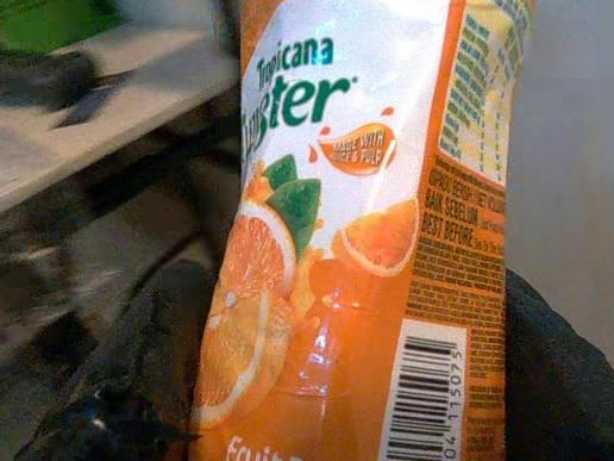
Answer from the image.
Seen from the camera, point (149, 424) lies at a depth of 2.3 inches.
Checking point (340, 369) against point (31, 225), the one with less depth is point (340, 369).
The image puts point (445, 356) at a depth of 2.5 inches.
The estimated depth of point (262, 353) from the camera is 2.5 inches.
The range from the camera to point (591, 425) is 2.3 inches.
